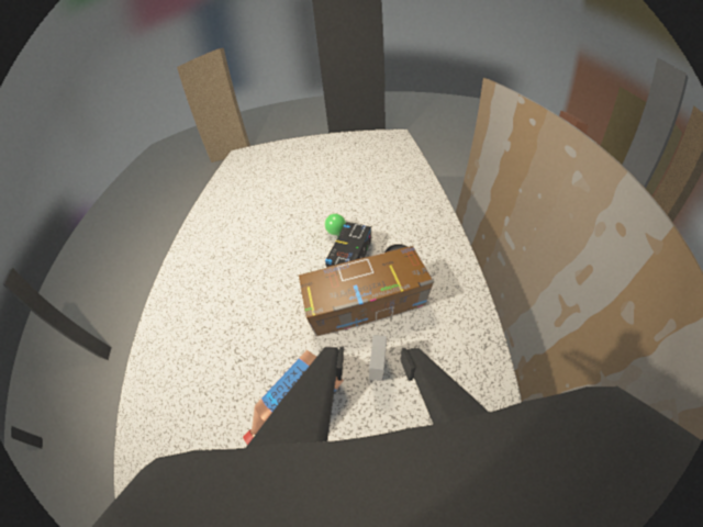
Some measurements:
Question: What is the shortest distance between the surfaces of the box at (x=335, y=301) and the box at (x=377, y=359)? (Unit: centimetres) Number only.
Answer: 4.5

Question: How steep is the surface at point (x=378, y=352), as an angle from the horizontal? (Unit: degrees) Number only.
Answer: 0

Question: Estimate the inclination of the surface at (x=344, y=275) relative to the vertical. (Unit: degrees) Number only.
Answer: 90

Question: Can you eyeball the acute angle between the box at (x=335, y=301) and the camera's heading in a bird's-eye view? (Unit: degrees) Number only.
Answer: 80

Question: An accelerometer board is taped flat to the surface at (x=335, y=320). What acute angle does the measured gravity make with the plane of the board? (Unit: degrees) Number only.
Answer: 0

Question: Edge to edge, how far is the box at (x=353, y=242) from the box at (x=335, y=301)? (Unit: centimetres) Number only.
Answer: 0.8

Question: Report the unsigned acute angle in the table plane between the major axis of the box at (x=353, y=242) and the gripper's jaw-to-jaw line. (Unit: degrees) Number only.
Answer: 71

